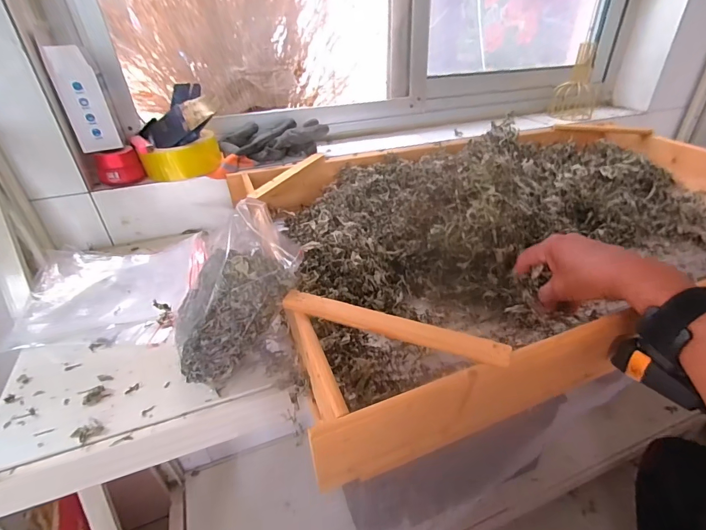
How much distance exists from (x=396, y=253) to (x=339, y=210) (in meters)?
0.135

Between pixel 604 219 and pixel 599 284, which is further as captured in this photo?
pixel 604 219

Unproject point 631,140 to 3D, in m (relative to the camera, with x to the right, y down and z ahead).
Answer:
(0.616, -0.273, 0.838)

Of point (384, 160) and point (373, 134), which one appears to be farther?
point (373, 134)

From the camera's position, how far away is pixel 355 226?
1.779ft

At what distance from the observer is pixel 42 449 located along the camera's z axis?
350 mm

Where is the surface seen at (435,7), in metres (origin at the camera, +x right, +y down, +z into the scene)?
(0.478, -1.453, 2.253)

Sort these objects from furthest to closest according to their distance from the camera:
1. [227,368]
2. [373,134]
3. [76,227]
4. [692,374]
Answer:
[373,134], [76,227], [227,368], [692,374]

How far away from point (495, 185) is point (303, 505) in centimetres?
84.0

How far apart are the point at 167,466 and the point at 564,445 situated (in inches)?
40.09

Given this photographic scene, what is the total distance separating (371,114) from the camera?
82.3cm

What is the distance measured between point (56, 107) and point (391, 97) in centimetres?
57.6

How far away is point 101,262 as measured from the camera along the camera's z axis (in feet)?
1.895

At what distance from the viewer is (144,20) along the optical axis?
804 mm

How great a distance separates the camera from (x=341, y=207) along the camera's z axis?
59.2 cm

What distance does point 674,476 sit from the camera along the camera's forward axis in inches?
23.63

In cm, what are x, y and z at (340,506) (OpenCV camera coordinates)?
(-2.8, 57.2, 89.3)

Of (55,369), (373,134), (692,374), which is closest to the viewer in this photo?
(692,374)

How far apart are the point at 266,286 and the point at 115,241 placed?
439 mm

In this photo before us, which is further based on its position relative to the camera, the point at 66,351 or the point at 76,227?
the point at 76,227

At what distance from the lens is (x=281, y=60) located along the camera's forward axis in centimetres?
88.8

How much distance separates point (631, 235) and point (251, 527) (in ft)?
3.200

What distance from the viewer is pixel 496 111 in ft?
3.106
